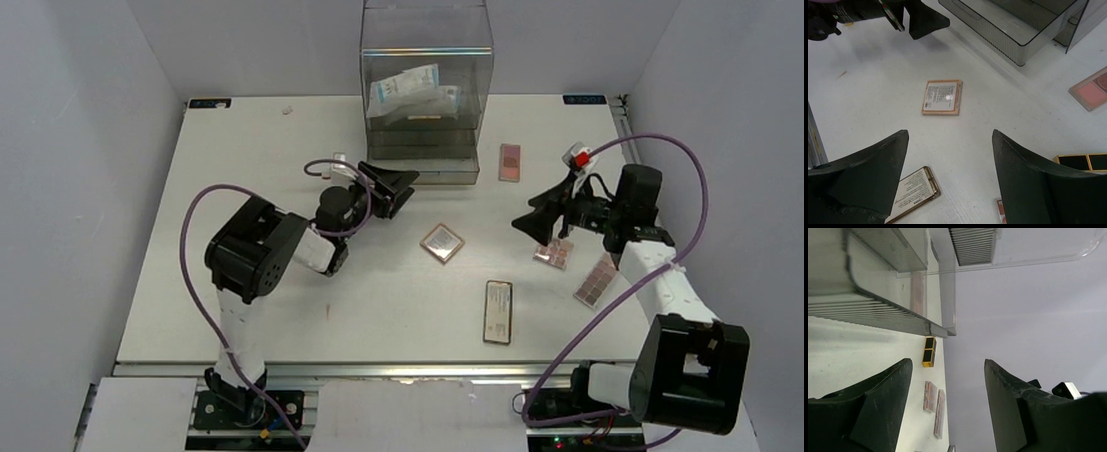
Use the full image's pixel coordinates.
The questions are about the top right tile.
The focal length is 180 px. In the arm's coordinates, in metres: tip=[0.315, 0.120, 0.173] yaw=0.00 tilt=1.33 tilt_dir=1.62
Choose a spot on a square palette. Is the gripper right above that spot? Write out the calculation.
Square palette: pixel (943, 97)
Going straight down, the gripper lands at: (974, 167)
Offset right in the picture ~ -0.052 m
Offset up in the picture ~ 0.125 m
Picture right, in the arm's axes = (cos(yaw), sin(yaw)) = (cos(0.00), sin(0.00)) = (1.000, 0.000)
Picture up, in the arm's axes = (-sin(yaw), cos(yaw)) = (0.000, 1.000)
Move = offset right * picture right + offset up * picture up = -0.052 * (1.000, 0.000) + 0.125 * (0.000, 1.000) = (-0.052, 0.125) m
Goal = tip + move = (0.315, 0.120) + (-0.052, 0.125) = (0.263, 0.245) m
Length of the move = sqrt((-0.052)**2 + 0.125**2) = 0.135 m
Lined up (within 0.02 m)? 0.135 >= 0.02, so no
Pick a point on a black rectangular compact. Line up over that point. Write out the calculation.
Black rectangular compact: pixel (913, 188)
Going straight down, the gripper lands at: (974, 167)
Offset right in the picture ~ -0.098 m
Offset up in the picture ~ -0.033 m
Picture right, in the arm's axes = (cos(yaw), sin(yaw)) = (cos(0.00), sin(0.00)) = (1.000, 0.000)
Picture up, in the arm's axes = (-sin(yaw), cos(yaw)) = (0.000, 1.000)
Move = offset right * picture right + offset up * picture up = -0.098 * (1.000, 0.000) + (-0.033) * (0.000, 1.000) = (-0.098, -0.033) m
Goal = tip + move = (0.315, 0.120) + (-0.098, -0.033) = (0.217, 0.087) m
Length of the move = sqrt((-0.098)**2 + (-0.033)**2) = 0.103 m
Lined up before the move (within 0.02 m)? 0.103 >= 0.02, so no
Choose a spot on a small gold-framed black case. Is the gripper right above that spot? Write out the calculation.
Small gold-framed black case: pixel (1084, 163)
Going straight down, the gripper lands at: (974, 167)
Offset right in the picture ~ 0.148 m
Offset up in the picture ~ -0.005 m, ignoring height (the point only appears above the landing spot because of the viewpoint)
Picture right, in the arm's axes = (cos(yaw), sin(yaw)) = (cos(0.00), sin(0.00)) = (1.000, 0.000)
Picture up, in the arm's axes = (-sin(yaw), cos(yaw)) = (0.000, 1.000)
Move = offset right * picture right + offset up * picture up = 0.148 * (1.000, 0.000) + (-0.005) * (0.000, 1.000) = (0.148, -0.005) m
Goal = tip + move = (0.315, 0.120) + (0.148, -0.005) = (0.463, 0.115) m
Length of the move = sqrt(0.148**2 + (-0.005)**2) = 0.148 m
Lined up (within 0.02 m)? 0.148 >= 0.02, so no
